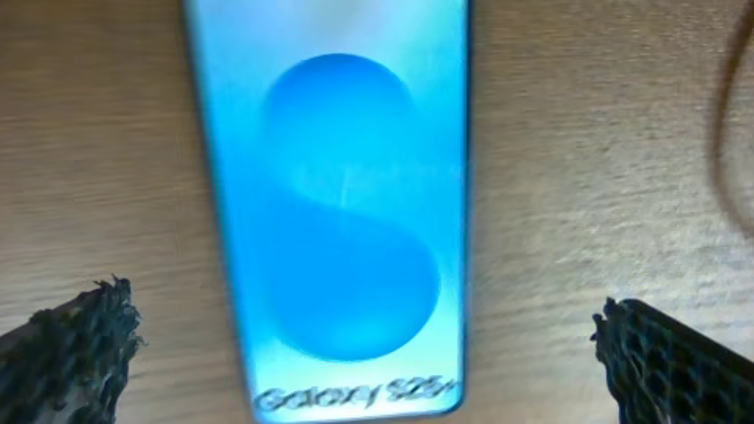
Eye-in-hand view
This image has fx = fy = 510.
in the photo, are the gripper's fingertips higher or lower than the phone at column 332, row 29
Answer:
lower
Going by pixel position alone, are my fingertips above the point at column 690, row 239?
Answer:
no
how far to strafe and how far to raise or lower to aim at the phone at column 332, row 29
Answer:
left 11mm / up 38mm
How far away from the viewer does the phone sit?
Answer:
roughly 141mm
